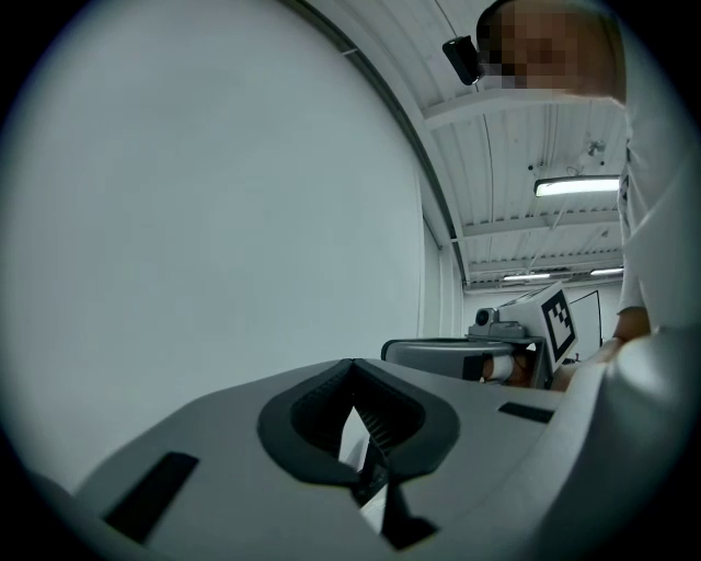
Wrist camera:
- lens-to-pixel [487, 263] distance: 345.5 centimetres
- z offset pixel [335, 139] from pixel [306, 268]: 10.7 centimetres
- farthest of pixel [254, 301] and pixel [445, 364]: Pixel [254, 301]
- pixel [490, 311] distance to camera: 14.1 centimetres
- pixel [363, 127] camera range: 59.0 centimetres
